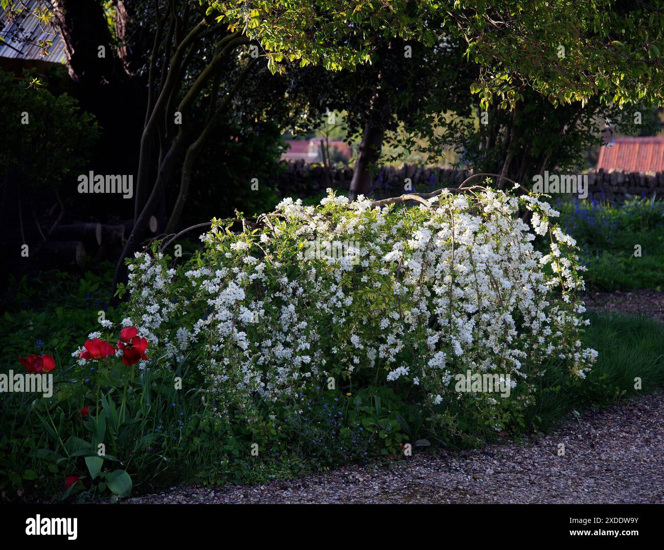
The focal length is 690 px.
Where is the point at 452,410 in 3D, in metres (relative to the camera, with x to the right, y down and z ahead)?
(0.79, 0.89, 4.48)

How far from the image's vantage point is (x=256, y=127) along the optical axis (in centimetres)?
1017

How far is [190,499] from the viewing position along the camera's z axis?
11.6 feet

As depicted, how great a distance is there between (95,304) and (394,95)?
12.8ft

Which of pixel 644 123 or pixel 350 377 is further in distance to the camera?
pixel 644 123

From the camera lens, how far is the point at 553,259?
4.78m

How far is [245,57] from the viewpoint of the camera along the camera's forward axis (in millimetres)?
8555

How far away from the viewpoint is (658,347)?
20.4 feet

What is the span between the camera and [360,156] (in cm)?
901

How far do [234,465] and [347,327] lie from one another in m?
1.15

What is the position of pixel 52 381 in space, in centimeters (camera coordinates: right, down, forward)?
(-166, 63, 408)

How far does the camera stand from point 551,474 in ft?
13.1

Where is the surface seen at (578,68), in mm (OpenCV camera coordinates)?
(1877, -1571, 5227)

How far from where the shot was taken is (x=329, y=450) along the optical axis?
13.1ft

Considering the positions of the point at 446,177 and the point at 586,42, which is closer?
the point at 586,42

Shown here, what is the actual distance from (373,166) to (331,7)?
321cm

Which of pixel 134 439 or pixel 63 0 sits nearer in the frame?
pixel 134 439

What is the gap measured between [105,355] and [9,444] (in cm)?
68

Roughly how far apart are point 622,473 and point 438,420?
1114 mm

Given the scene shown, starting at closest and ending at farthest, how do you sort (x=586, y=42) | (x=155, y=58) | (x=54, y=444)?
(x=54, y=444) < (x=586, y=42) < (x=155, y=58)

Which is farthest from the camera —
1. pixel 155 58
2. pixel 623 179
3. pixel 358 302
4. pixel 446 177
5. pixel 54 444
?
pixel 623 179

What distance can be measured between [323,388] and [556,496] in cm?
157

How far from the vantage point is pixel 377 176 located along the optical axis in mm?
15195
